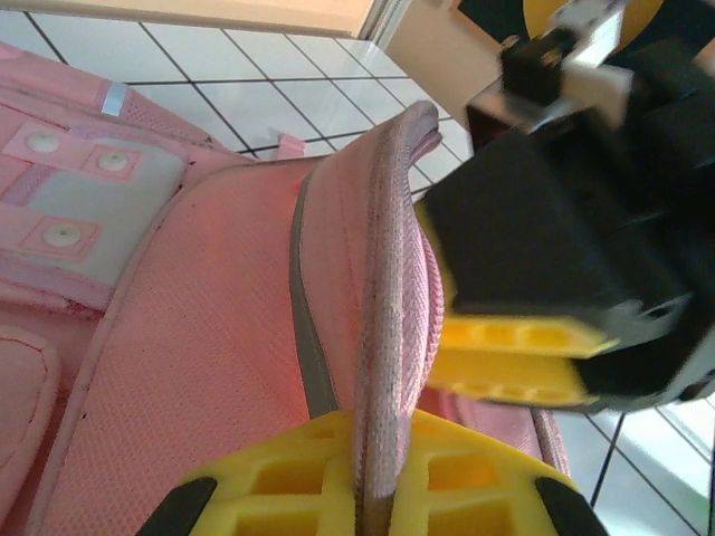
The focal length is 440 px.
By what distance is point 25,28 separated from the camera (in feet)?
1.201

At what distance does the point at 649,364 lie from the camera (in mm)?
131

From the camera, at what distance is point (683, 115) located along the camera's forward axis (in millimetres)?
97

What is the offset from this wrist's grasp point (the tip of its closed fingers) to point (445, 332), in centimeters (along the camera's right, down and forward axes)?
(2.2, -1.8, 2.3)

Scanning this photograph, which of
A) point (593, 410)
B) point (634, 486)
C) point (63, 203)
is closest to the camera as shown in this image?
point (593, 410)

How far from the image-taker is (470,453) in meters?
0.071

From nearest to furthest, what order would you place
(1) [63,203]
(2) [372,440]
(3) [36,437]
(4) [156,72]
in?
(2) [372,440] < (3) [36,437] < (1) [63,203] < (4) [156,72]

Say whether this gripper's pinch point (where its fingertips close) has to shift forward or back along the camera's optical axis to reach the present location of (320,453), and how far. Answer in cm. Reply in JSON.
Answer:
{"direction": "back", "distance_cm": 2.2}

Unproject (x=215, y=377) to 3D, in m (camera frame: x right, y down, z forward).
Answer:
(-0.054, 0.042, 0.171)

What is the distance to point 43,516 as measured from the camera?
15.0 centimetres

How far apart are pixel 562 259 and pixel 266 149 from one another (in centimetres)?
36.2

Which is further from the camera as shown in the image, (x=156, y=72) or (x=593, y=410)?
(x=156, y=72)

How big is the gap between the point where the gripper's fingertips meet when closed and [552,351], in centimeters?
5.4

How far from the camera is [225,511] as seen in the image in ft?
0.187

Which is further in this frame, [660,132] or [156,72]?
[156,72]

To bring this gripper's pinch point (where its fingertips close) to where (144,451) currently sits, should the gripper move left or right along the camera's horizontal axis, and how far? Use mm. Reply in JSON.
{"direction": "left", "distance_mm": 75}

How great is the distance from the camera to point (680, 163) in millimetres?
94

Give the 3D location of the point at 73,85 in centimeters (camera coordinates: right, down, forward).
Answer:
(-18.4, -12.1, 28.5)

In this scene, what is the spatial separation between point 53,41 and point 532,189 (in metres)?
0.436

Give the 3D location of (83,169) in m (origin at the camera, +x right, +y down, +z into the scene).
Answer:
(-0.154, -0.057, 0.248)

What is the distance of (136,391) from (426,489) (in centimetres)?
14.3

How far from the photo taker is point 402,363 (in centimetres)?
7.2

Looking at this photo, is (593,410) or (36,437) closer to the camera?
(593,410)

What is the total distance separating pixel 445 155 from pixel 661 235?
1.665ft

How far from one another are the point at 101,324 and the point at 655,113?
0.214 m

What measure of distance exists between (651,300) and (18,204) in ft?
0.891

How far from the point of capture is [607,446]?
37.7 cm
